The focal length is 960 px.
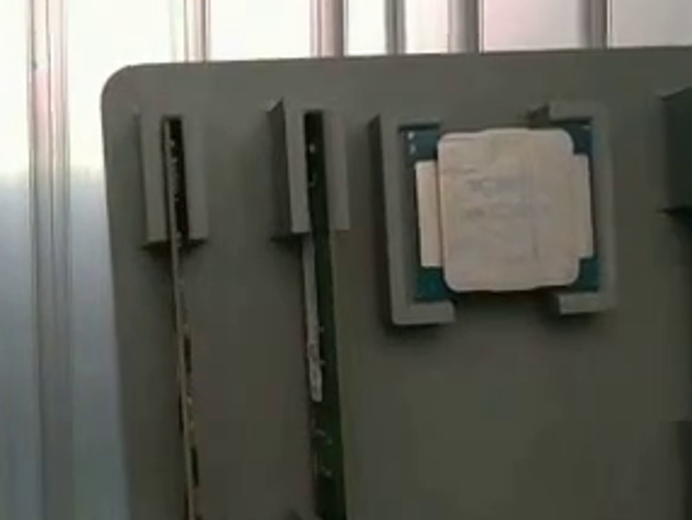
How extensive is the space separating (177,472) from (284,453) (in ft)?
0.098

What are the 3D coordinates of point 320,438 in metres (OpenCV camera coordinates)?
(-0.007, 0.048, 0.254)

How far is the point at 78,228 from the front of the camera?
257 millimetres

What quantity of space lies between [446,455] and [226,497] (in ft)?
0.208

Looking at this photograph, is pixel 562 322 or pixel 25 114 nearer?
pixel 25 114

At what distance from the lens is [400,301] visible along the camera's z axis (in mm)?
260

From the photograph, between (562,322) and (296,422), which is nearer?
(296,422)

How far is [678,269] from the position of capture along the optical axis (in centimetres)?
29.2

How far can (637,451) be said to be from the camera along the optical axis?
28.7 cm

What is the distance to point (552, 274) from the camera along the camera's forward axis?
0.269 m

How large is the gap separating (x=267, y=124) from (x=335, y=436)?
0.284 feet

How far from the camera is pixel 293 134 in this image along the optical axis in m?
0.245

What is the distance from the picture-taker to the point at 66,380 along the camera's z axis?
25.4 centimetres

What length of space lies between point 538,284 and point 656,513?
0.263ft

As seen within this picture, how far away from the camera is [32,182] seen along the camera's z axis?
10.05 inches

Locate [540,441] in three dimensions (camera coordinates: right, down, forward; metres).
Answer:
(0.055, 0.052, 0.280)

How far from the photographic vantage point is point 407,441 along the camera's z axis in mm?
270

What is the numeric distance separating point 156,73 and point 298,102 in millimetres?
43

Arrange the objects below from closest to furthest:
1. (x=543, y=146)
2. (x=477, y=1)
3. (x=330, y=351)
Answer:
(x=330, y=351)
(x=543, y=146)
(x=477, y=1)

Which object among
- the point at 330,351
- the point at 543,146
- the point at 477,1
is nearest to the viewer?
the point at 330,351

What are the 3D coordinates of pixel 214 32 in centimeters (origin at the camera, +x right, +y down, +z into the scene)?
(-3.8, -6.4, 27.0)

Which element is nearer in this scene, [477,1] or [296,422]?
[296,422]

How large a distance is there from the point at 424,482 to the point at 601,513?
54 millimetres
